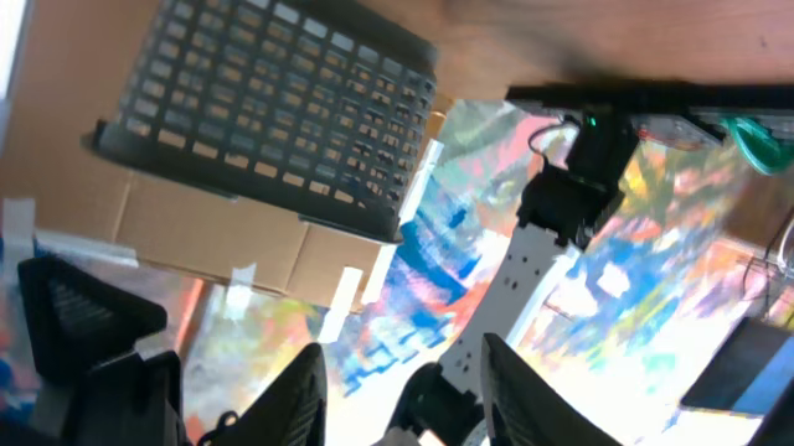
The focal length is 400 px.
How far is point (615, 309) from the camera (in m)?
1.369
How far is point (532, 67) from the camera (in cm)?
45.9
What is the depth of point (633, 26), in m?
0.279
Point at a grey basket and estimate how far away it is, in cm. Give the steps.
Position in the image: (277, 100)
Endpoints: (140, 54), (421, 138)
Size in the image = √((421 - 140)² + (138 - 54)²) = 293 px
Physical size ≈ 35.0 cm
Distance from the camera = focal length × physical size / size in the image = 400 × 35.0 / 293 = 47.8 cm
